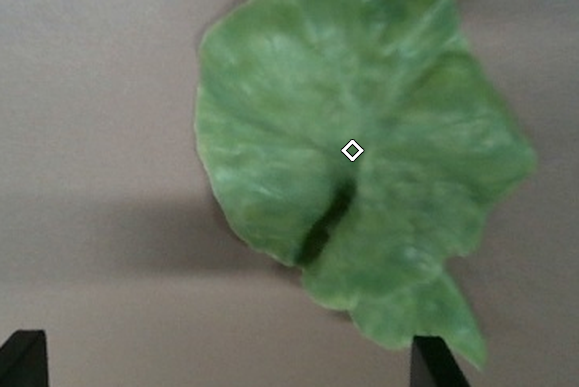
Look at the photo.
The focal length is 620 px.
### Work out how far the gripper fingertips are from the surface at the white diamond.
Distance is 77 mm.

